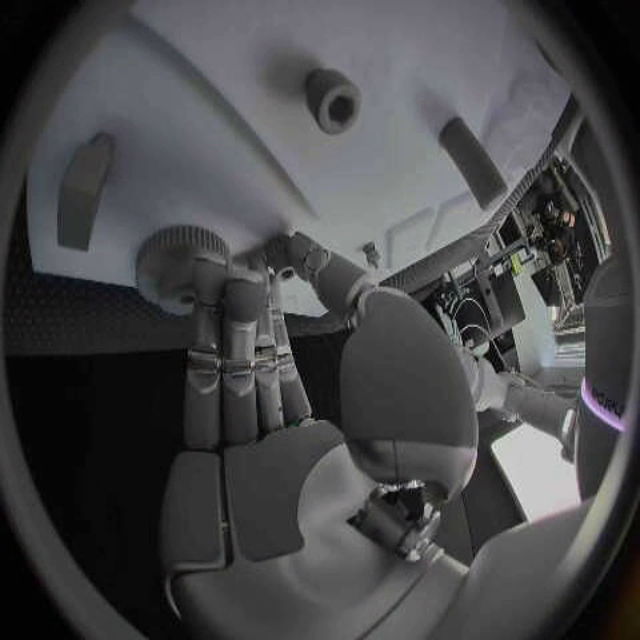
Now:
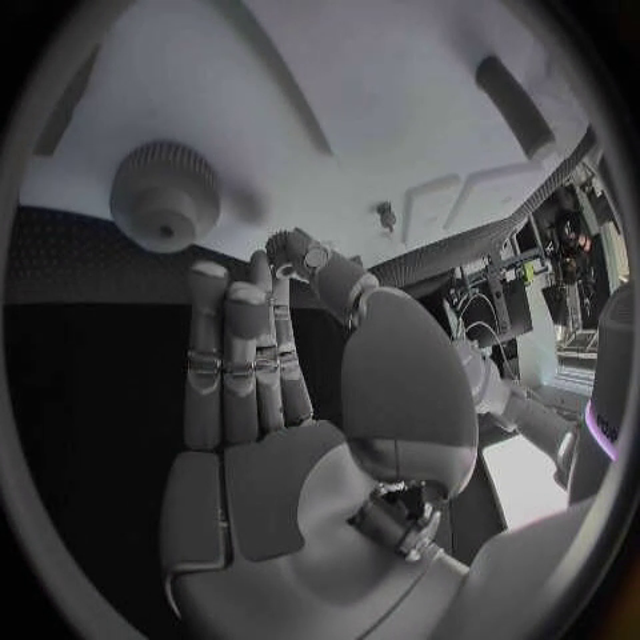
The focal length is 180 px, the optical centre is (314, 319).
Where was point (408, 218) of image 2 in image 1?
[390, 252]
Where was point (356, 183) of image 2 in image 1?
[343, 234]
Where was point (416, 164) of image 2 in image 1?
[393, 210]
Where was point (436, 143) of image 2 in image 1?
[409, 191]
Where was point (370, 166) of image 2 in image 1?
[353, 221]
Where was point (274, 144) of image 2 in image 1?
[273, 219]
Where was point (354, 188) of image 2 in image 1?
[341, 238]
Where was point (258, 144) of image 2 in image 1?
[260, 221]
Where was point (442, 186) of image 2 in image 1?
[418, 220]
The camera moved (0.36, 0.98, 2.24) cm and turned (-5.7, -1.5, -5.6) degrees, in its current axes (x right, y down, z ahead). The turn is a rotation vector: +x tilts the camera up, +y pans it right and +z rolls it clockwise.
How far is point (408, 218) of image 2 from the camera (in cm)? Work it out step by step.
Same point in image 1: (390, 252)
Lens distortion: too large to triangulate
Estimated depth ≈ 15.8 cm
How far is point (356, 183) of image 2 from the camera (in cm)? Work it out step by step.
Same point in image 1: (343, 234)
Lens distortion: too large to triangulate
Estimated depth ≈ 10.9 cm
